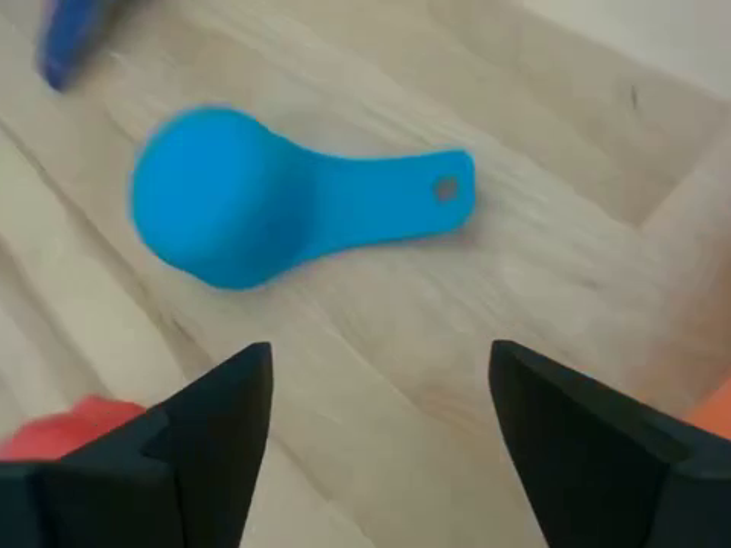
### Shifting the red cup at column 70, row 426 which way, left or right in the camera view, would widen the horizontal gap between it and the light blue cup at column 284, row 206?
left

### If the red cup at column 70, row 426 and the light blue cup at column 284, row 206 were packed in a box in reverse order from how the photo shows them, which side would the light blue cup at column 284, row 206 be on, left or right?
left

